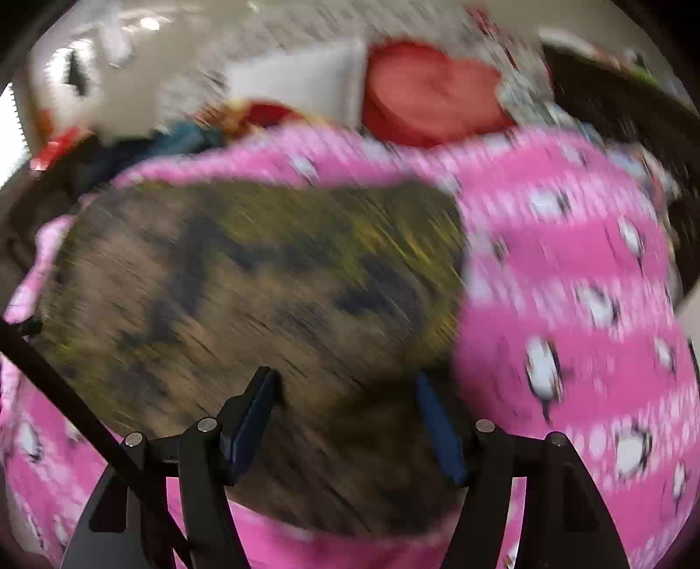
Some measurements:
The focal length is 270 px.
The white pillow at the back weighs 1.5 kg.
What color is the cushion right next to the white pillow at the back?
Red
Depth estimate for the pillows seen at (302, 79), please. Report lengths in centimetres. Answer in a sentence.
The range from the camera to the pillows seen at (302, 79) is 48.1 centimeters.
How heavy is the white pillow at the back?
The white pillow weighs 1.5 kg.
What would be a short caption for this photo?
Gripper above a camouflage-patterned cloth on a pink bed
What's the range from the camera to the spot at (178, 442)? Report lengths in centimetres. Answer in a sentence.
The spot at (178, 442) lies at roughly 6.4 centimeters from the camera.
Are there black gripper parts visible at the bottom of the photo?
Yes, there are.
